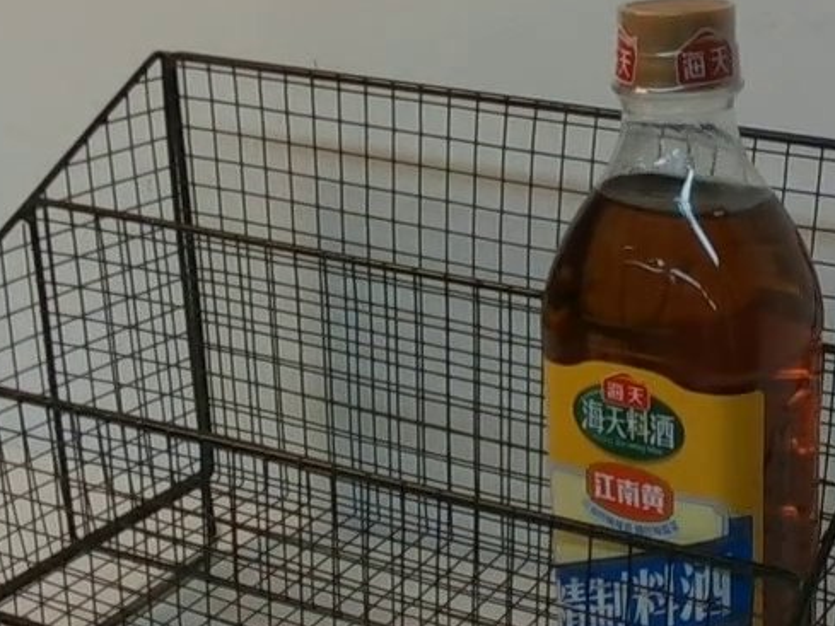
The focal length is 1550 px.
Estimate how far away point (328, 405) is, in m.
0.749
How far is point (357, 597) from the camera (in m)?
0.733
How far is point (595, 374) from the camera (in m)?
0.467
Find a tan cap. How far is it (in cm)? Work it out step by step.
Pixel: (677, 55)
Opposite edges: (617, 44), (735, 44)
Apparent size = 735 - 617 = 118 px
Real size ≈ 3.3 cm
Distance = focal length · real size / apparent size = 1550 · 3.3 / 118 = 43.3 cm
